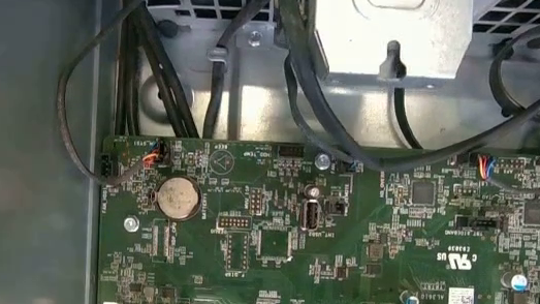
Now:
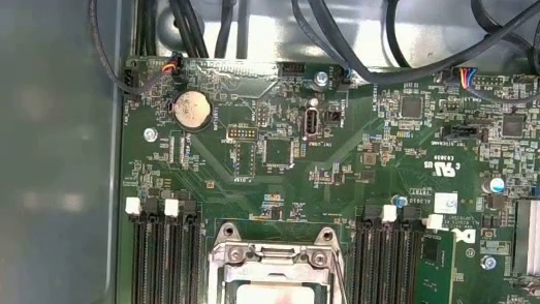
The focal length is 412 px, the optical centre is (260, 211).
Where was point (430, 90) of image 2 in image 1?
[443, 174]
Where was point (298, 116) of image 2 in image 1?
[297, 203]
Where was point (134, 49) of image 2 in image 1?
[114, 123]
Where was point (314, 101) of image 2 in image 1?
[315, 191]
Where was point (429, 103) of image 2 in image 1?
[442, 189]
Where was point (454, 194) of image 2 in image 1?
[470, 289]
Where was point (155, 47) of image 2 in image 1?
[137, 121]
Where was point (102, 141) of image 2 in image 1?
[75, 240]
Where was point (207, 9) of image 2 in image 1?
[195, 78]
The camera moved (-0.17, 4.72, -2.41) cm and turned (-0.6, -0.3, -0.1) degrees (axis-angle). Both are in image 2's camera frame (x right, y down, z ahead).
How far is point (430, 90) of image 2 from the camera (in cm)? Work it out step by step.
Same point in image 1: (443, 174)
Lens distortion: small
Without the rotation = (443, 174) rotated by (0.6, 0.3, 0.1) degrees = (446, 170)
Disparity in y = 170 - 90 = 80 px
Pixels from centre = 170 - 211 = -41 px
Depth = (focal length * move down - pixels from centre * move ahead) / disparity = (412 * 4.72 - (-41) * (-2.41)) / 80 = (1944.64 - 98.81) / 80 = 1845.83 / 80 = 23.1 cm
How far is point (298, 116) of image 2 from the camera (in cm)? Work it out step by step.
Same point in image 1: (297, 203)
Lens distortion: small
Without the rotation = (297, 203) rotated by (0.6, 0.3, 0.1) degrees = (299, 199)
Disparity in y = 199 - 116 = 83 px
Pixels from centre = 199 - 211 = -12 px
Depth = (focal length * move down - pixels from centre * move ahead) / disparity = (412 * 4.72 - (-12) * (-2.41)) / 83 = (1944.64 - 28.92) / 83 = 1915.72 / 83 = 23.1 cm
